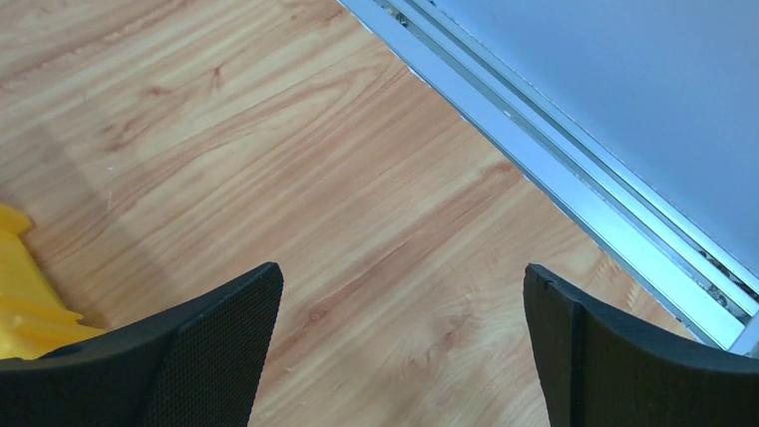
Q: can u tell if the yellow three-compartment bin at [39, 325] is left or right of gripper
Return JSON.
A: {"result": "left"}
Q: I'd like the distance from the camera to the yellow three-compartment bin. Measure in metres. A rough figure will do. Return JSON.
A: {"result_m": 0.17}
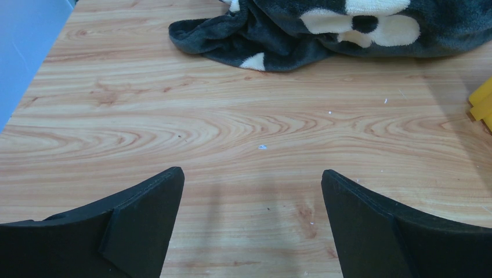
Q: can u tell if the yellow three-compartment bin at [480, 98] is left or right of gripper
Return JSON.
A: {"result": "right"}
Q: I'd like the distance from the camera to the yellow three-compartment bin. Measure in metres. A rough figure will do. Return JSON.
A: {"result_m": 0.25}
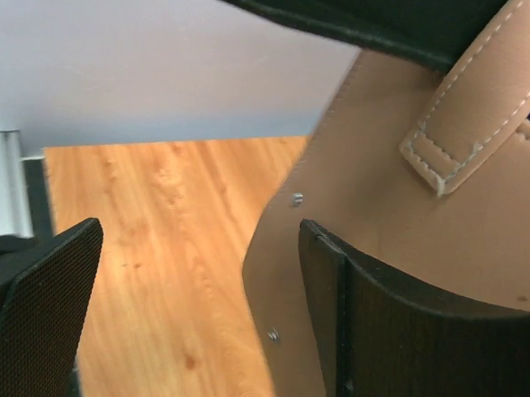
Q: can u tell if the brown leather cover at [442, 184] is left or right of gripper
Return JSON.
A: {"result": "right"}
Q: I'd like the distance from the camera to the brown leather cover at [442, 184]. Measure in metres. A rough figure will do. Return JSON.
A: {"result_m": 0.11}
